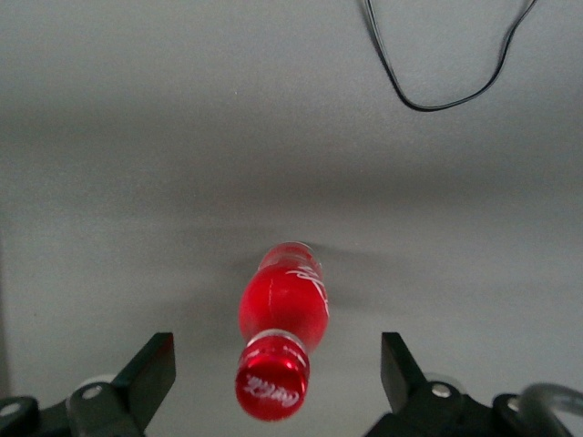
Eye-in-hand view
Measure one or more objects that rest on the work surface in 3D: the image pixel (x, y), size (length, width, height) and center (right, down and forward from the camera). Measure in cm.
1. red Coca-Cola bottle: [283, 314], [4.2, 4.1, 17.9], [-0.3, 4.2, 20.9] cm

